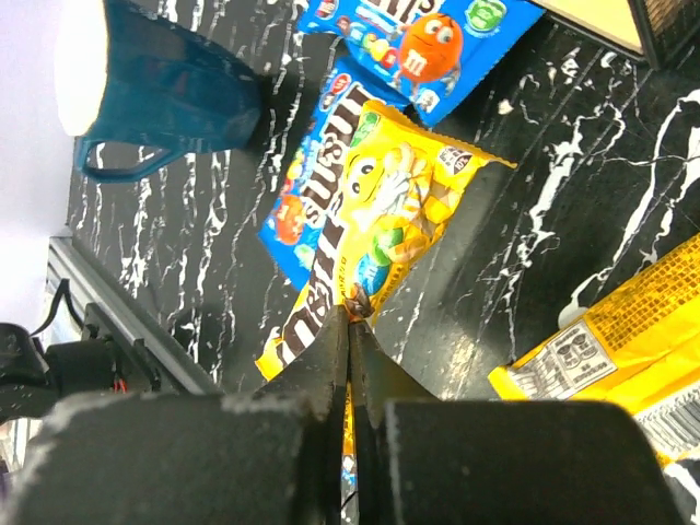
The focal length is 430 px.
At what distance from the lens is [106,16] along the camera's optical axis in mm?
221

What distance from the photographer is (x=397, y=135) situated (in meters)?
0.13

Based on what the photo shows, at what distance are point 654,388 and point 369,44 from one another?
201 millimetres

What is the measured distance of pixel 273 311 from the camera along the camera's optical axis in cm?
31.2

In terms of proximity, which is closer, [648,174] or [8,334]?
[648,174]

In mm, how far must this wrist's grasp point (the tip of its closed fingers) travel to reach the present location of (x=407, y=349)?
96

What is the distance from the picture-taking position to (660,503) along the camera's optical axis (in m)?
0.03

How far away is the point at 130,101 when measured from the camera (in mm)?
237

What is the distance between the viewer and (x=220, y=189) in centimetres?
35.4

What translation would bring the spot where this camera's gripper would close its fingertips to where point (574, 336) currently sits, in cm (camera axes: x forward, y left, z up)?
(2.0, -8.9, -0.8)

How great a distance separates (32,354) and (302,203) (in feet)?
1.10

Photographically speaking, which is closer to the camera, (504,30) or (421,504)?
(421,504)

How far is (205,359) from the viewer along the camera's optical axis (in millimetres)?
377

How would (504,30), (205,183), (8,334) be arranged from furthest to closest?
(8,334) → (205,183) → (504,30)

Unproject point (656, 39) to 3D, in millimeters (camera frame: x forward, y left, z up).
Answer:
(139, -99, 75)

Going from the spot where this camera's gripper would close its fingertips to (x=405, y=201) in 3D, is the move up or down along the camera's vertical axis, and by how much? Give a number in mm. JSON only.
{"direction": "up", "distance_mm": 39}

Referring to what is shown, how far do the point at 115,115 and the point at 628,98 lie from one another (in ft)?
0.83

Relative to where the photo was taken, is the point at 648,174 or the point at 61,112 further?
the point at 61,112

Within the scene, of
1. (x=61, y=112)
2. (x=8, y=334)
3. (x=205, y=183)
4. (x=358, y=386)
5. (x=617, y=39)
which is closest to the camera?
(x=358, y=386)

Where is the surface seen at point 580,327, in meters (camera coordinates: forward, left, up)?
(0.169, -0.090, -0.024)

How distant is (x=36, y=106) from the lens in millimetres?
590

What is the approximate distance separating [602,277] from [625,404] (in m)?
0.05

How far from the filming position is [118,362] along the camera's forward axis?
468 millimetres

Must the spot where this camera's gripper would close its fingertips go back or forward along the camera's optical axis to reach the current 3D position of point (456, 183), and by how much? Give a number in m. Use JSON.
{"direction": "back", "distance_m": 0.024}

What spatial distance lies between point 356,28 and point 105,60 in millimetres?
132

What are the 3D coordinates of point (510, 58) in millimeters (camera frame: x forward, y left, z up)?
(195, -72, 96)

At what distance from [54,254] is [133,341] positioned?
0.31 metres
